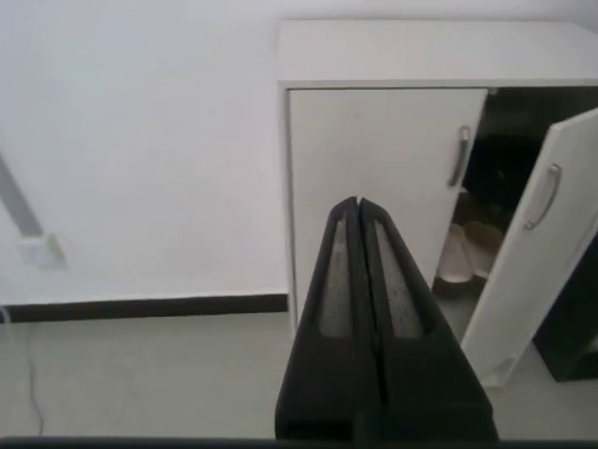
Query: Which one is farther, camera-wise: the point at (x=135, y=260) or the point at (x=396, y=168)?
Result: the point at (x=135, y=260)
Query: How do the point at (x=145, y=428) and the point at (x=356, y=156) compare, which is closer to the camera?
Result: the point at (x=356, y=156)
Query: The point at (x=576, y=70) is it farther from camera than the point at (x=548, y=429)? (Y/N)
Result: N
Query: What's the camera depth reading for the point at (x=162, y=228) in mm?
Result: 1057 mm
